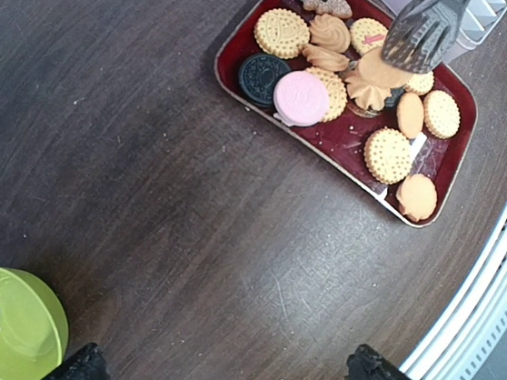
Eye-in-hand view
**A person stands in front of the camera, facing it. Which of their hands, left or right, is nearer to the green bowl located at <13, 320>?**
right

**A hand reaching in from which edge of the photo is less likely to knock the red tray located at <338, 141>, right or left?**
left

